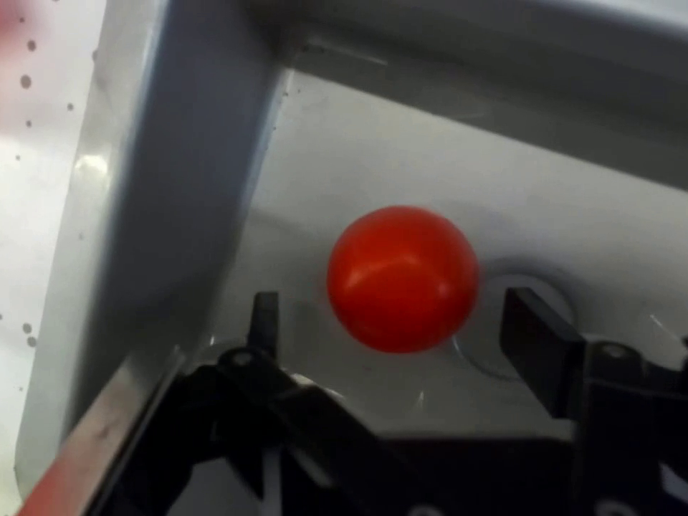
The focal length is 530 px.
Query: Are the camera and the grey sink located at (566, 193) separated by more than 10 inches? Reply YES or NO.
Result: NO
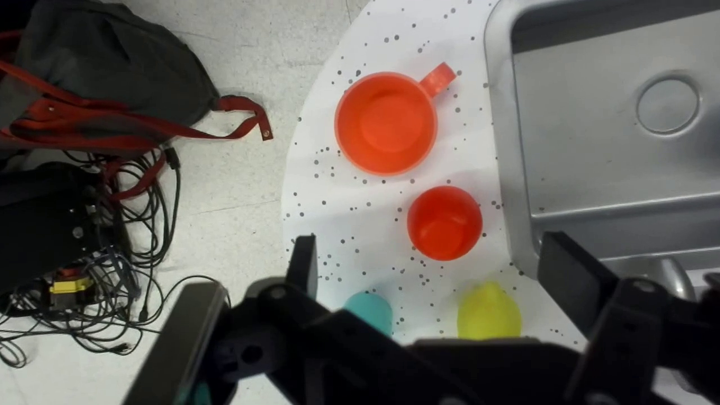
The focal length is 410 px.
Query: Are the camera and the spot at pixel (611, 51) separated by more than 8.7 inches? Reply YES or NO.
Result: YES
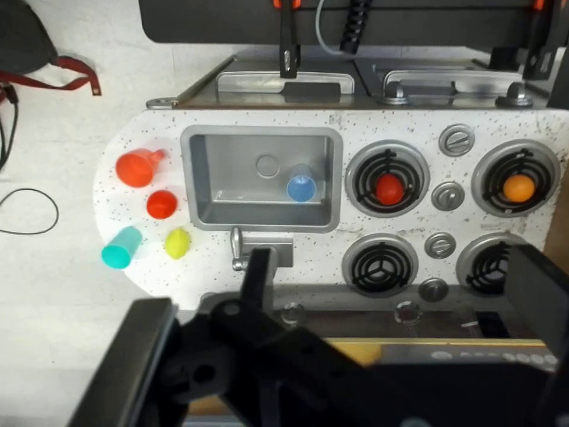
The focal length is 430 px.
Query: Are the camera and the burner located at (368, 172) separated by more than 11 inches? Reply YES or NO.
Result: YES
